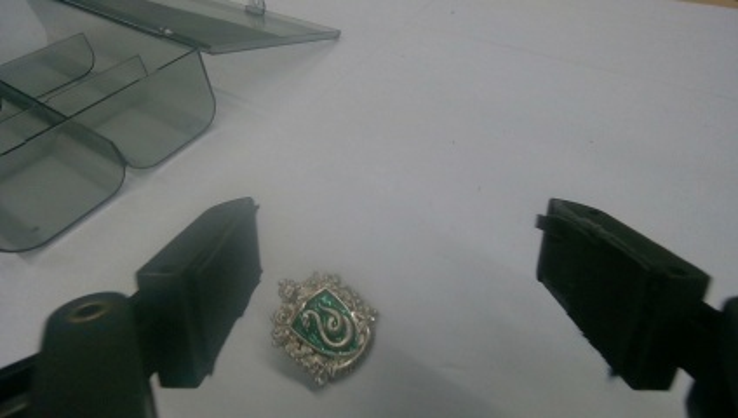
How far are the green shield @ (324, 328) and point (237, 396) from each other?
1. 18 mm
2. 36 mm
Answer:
2
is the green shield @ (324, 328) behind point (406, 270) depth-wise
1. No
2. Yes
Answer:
1
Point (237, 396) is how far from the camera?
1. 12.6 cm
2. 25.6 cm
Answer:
1
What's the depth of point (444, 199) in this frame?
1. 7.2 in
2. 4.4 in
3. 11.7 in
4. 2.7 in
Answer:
1
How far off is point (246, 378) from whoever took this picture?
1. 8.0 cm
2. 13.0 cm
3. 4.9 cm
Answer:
2
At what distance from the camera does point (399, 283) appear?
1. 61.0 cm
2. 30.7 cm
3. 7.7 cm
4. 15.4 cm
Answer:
4
